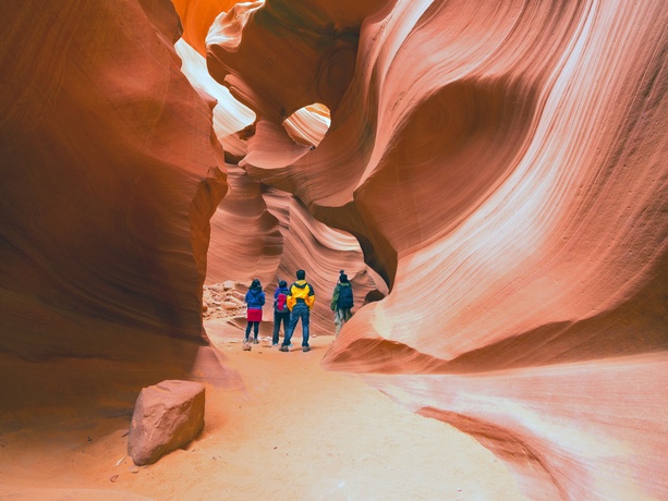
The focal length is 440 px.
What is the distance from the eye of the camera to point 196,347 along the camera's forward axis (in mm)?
4871

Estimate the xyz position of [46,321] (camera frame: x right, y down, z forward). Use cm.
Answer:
(-254, 63, 376)

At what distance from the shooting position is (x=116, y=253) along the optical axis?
4.38 metres

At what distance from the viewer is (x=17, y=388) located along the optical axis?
10.8 feet

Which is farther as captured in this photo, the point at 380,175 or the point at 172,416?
the point at 380,175

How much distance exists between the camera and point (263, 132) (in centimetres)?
1233

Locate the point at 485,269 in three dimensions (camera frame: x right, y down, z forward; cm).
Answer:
(155, 20, 453)

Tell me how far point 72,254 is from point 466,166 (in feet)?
15.5

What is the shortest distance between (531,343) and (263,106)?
33.0 ft

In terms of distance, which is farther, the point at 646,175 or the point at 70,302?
the point at 70,302

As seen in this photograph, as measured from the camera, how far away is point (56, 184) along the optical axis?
12.6 feet

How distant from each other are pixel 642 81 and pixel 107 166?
4.50 metres

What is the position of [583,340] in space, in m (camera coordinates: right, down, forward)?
(1.95, 0.70, 3.48)

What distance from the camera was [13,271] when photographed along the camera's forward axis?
3640 mm

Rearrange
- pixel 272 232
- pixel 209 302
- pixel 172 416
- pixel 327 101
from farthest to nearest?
pixel 272 232, pixel 209 302, pixel 327 101, pixel 172 416

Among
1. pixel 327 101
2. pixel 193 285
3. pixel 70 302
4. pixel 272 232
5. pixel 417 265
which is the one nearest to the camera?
pixel 70 302

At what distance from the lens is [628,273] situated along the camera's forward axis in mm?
3235

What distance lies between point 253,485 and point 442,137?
5037 mm

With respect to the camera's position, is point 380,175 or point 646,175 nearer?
point 646,175

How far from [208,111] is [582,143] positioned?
3866 mm

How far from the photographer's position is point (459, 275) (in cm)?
489

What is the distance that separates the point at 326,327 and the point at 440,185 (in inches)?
326

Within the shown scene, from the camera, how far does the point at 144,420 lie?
9.63 feet
